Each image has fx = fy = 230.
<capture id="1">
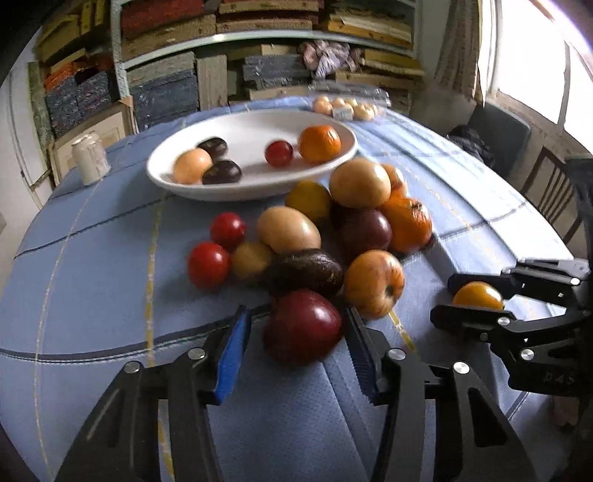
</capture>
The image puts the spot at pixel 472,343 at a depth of 11.5 cm.
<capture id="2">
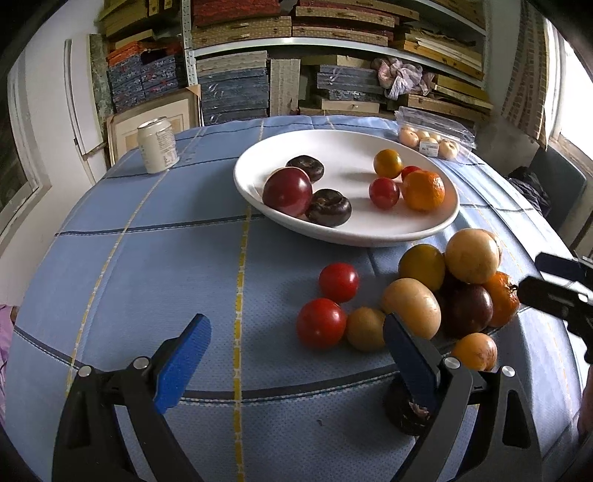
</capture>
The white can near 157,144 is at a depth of 28.2 cm.
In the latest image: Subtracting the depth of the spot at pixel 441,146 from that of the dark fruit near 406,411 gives -26.4 cm.
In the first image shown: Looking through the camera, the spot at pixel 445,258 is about 15.7 cm away.
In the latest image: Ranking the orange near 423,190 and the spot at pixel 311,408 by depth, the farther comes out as the orange near 423,190.
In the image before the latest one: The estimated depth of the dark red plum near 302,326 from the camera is 9.8 cm.
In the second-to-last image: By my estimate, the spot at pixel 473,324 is 9.4 cm from the camera.
